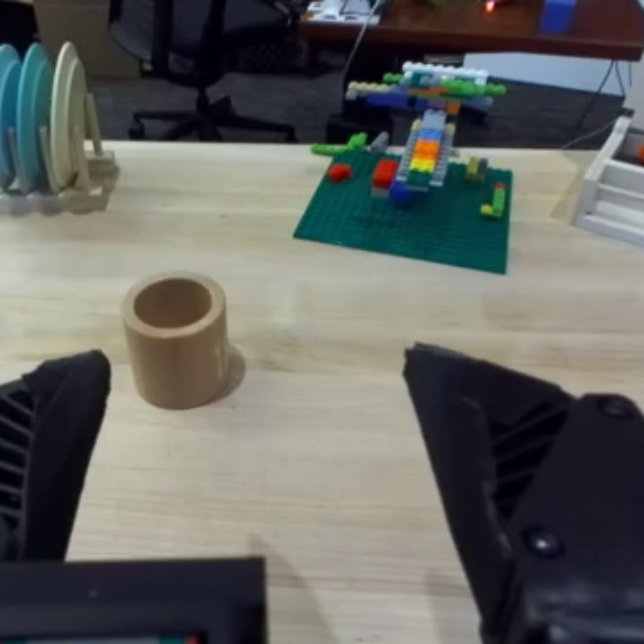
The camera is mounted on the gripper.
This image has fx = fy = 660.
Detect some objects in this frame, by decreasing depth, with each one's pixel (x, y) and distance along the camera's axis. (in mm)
black office chair: [183, 42], 1994 mm
colorful lego model: [476, 167], 571 mm
green lego baseplate: [444, 224], 522 mm
colorful lego model: [437, 93], 502 mm
blue plate: [34, 86], 489 mm
wooden cup: [174, 322], 389 mm

